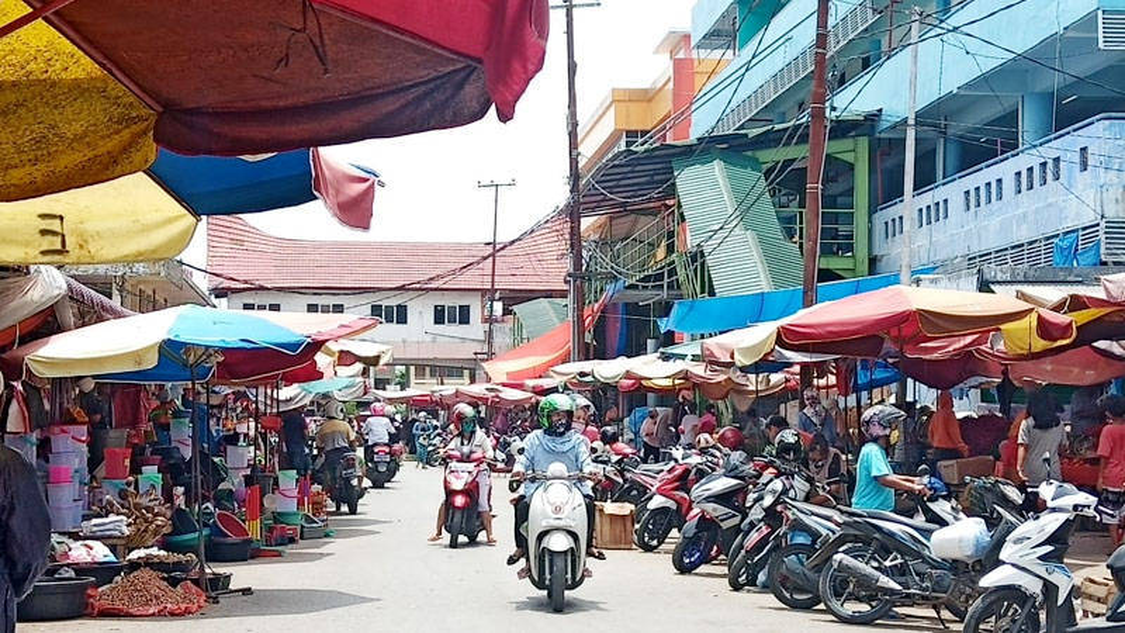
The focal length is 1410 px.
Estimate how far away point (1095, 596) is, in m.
10.29
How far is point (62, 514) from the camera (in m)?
12.54
